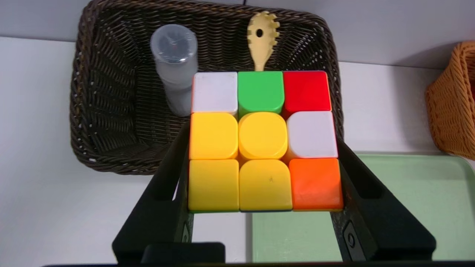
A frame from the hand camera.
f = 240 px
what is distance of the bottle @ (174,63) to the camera 20.4 centimeters
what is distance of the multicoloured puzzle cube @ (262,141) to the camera 9.9 centimeters
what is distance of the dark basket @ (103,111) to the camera 27.9 centimeters
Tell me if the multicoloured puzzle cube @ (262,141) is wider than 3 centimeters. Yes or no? yes
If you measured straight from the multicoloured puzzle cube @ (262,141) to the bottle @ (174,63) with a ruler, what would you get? 13.9 centimeters
